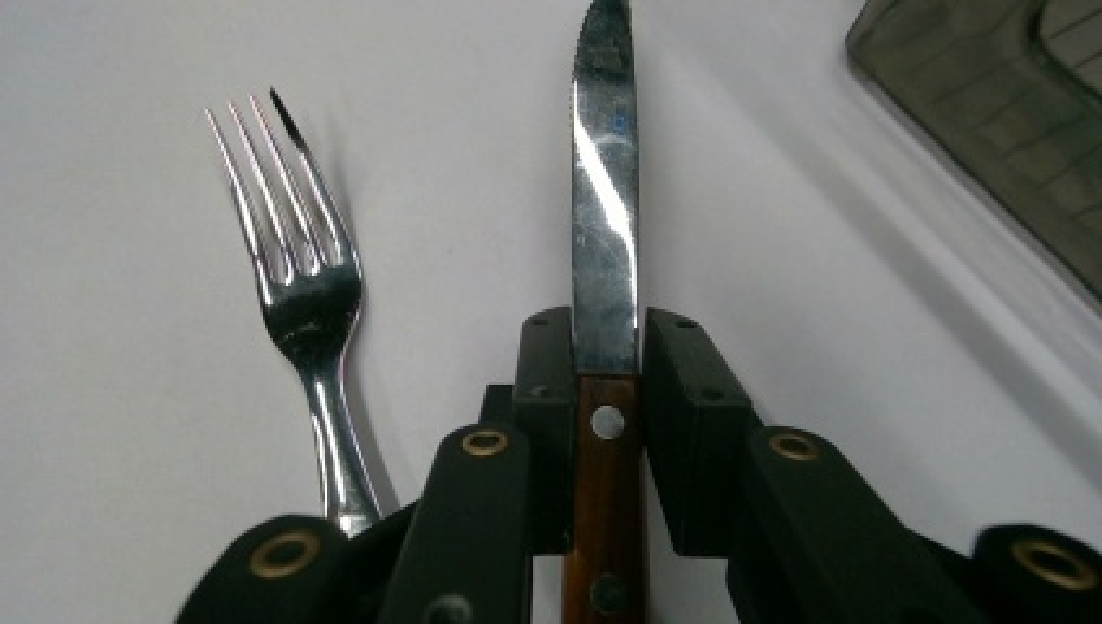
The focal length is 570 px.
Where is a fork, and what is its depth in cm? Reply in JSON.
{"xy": [305, 263], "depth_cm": 13.6}
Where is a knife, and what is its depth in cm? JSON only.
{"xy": [601, 565], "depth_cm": 8.2}
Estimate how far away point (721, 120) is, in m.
0.146
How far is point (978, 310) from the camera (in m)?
0.125
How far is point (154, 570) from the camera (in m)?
0.112
